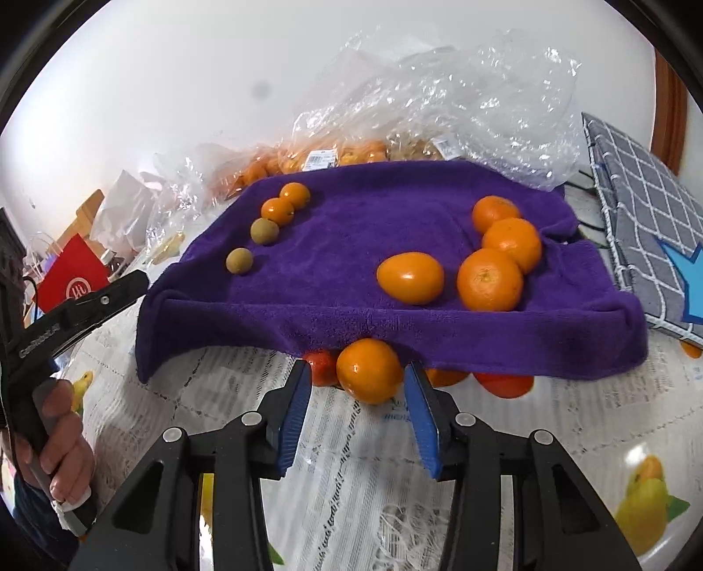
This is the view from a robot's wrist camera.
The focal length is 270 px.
Question: Of pixel (543, 223) and pixel (474, 200), which one is farther from the camera? Tell me briefly.
Answer: Pixel (474, 200).

Question: Of pixel (429, 126) and pixel (572, 200), which one is farther from the camera? Tell me briefly.
Answer: Pixel (429, 126).

Question: Pixel (552, 355) is how far from the camera? Tell me briefly.
Answer: Its depth is about 11.2cm.

Question: Compute the depth of pixel (317, 510) in camera coordinates. Tell me briefly.
Answer: It's roughly 10.0cm from the lens.

Question: What's the distance from my viewpoint to pixel (427, 479)? Tell me briefly.
Answer: Approximately 10.3cm.

